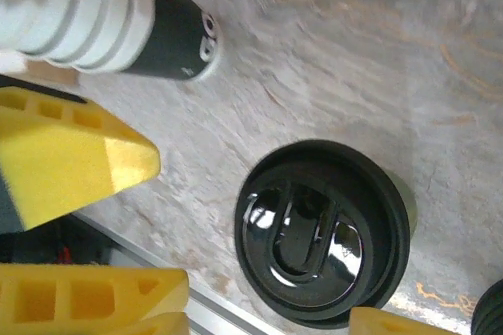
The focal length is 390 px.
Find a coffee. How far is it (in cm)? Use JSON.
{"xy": [322, 232], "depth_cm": 16.6}
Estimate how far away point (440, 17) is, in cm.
25.4
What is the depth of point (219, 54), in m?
0.340
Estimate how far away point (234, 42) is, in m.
0.337
